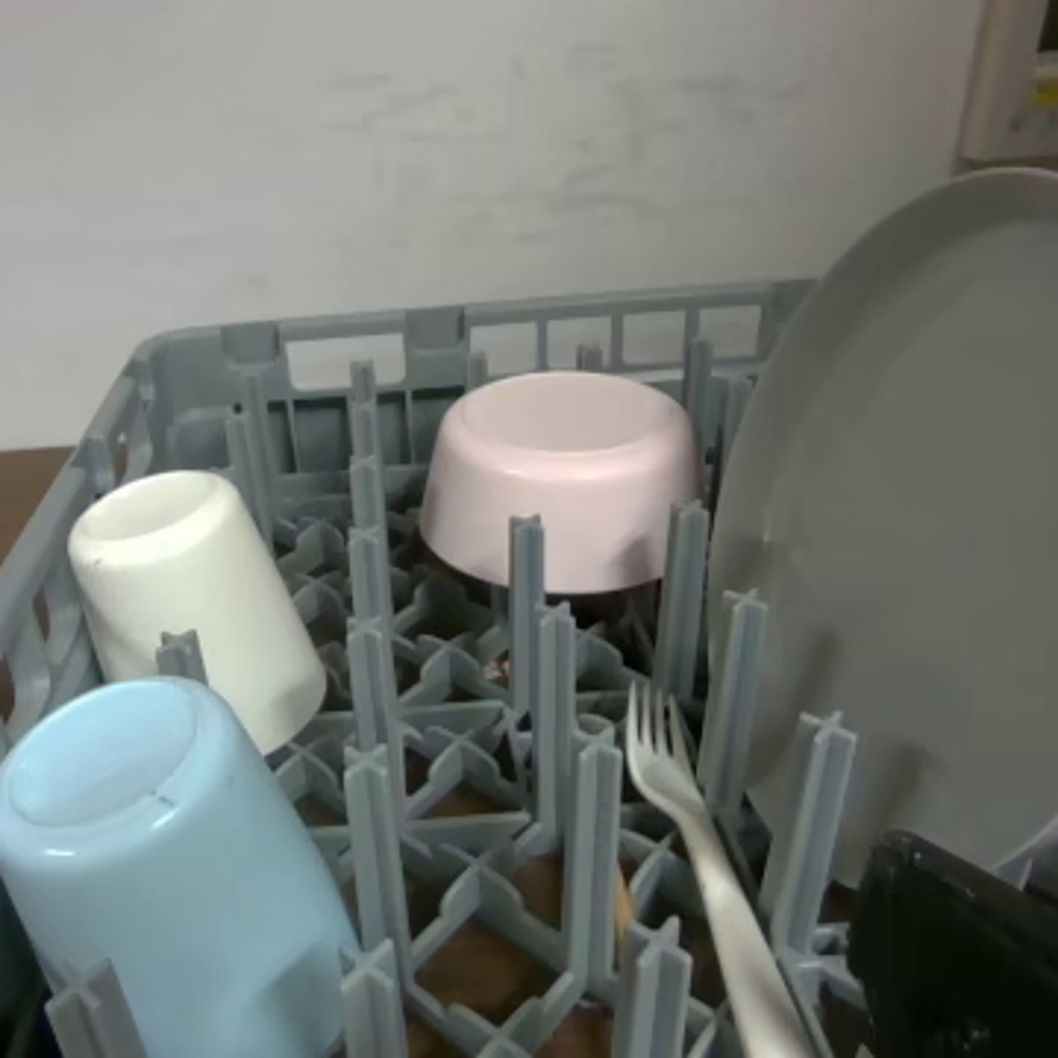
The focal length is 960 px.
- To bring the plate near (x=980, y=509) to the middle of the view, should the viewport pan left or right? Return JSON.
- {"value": "right"}
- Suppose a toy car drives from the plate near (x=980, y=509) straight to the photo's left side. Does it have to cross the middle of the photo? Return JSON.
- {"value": "yes"}
